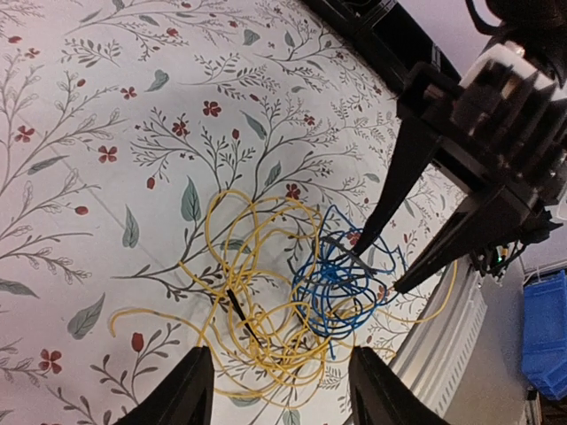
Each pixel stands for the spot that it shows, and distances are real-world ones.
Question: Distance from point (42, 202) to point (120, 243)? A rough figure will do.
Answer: About 56 mm apart.

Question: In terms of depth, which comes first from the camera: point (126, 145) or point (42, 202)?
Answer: Point (42, 202) is closer to the camera.

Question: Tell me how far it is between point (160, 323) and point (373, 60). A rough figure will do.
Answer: 437 mm or so.

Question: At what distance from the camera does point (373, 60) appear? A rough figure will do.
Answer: Somewhere near 407 mm.

